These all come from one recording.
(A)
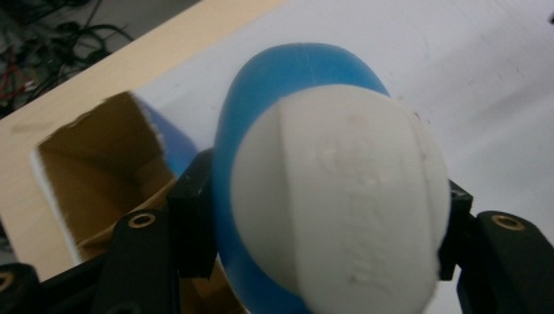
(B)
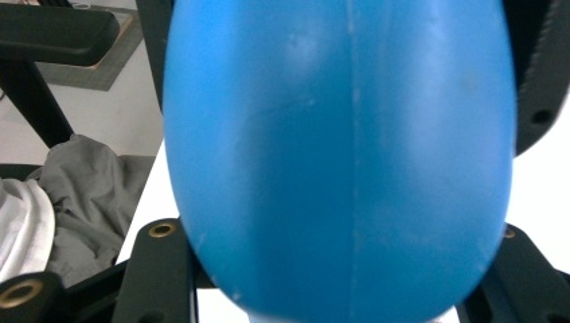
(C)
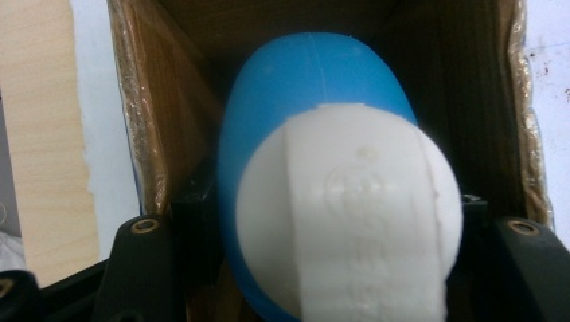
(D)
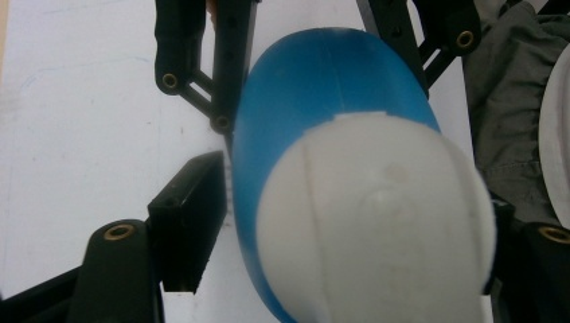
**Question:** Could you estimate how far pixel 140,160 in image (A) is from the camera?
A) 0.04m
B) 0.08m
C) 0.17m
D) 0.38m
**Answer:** D)

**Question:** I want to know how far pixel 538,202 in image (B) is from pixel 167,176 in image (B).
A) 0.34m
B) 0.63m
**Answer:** A)

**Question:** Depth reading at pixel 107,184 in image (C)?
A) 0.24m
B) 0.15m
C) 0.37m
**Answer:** A)

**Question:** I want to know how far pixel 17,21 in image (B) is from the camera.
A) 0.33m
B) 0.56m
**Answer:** A)

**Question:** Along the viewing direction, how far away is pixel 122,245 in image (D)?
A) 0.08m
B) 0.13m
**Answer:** A)

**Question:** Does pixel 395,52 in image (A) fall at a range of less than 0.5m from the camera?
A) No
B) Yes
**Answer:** B)

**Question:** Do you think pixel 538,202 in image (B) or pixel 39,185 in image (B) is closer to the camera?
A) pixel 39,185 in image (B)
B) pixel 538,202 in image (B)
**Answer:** B)

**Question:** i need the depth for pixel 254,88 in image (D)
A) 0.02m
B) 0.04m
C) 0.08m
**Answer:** C)

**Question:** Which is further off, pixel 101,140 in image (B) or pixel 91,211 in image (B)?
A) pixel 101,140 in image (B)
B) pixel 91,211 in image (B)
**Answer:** A)

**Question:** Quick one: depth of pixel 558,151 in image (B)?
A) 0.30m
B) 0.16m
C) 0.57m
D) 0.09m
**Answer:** A)

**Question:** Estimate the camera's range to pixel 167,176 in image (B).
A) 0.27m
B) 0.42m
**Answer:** A)

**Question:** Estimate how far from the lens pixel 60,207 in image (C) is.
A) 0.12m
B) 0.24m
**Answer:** B)

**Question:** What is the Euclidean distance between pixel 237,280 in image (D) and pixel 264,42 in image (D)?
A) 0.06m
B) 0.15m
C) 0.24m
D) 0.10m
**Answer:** C)

